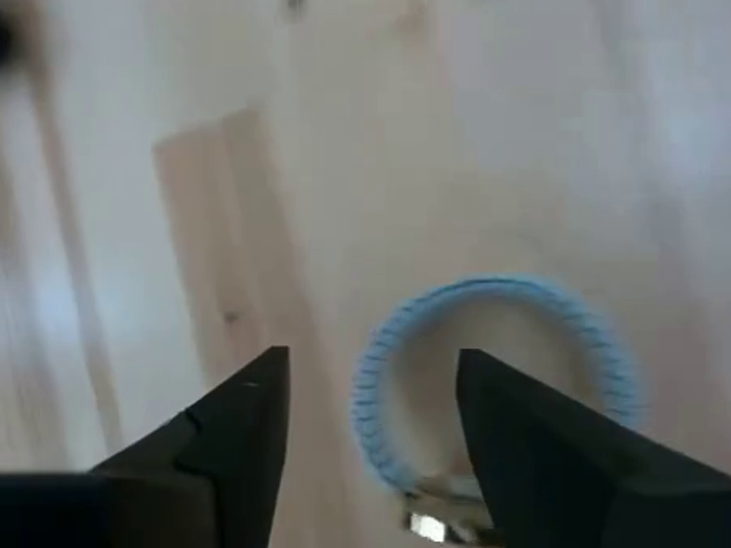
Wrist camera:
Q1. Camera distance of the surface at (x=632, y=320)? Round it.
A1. 0.13 meters

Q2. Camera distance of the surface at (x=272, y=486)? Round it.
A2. 0.09 meters

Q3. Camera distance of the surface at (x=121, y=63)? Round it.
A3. 0.16 meters

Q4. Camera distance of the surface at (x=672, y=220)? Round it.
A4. 0.13 meters

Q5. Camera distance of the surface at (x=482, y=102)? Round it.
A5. 0.14 meters

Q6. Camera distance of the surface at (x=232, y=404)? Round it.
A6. 0.08 meters

